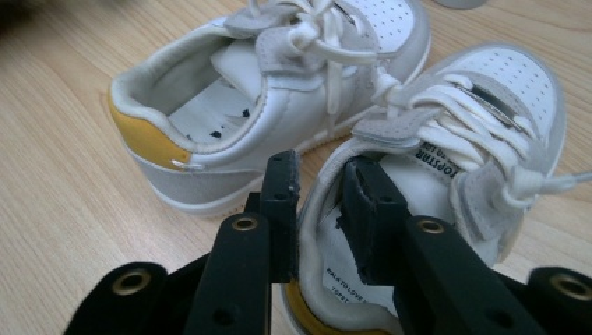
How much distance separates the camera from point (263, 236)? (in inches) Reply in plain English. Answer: Estimated at 2.6 in.
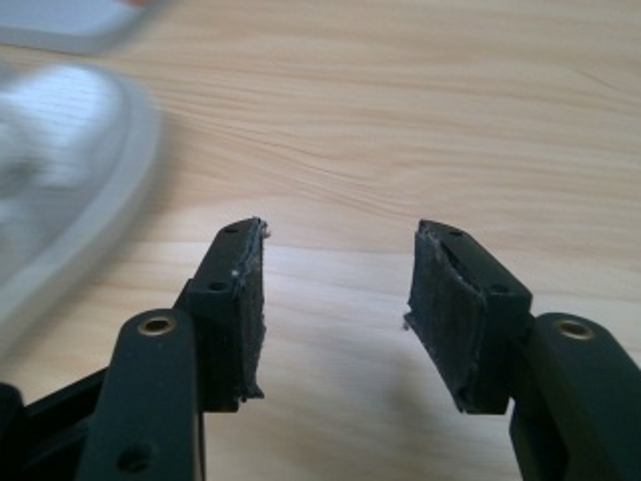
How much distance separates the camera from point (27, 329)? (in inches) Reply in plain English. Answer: Estimated at 5.7 in.
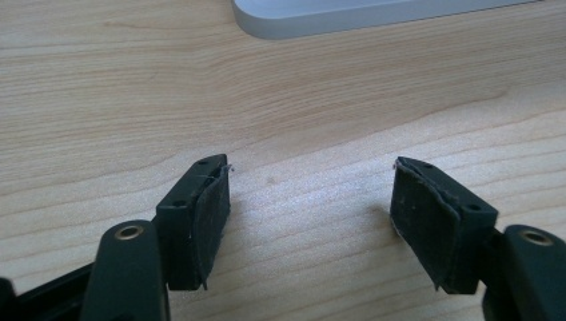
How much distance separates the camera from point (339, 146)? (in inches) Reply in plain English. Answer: Estimated at 4.8 in.
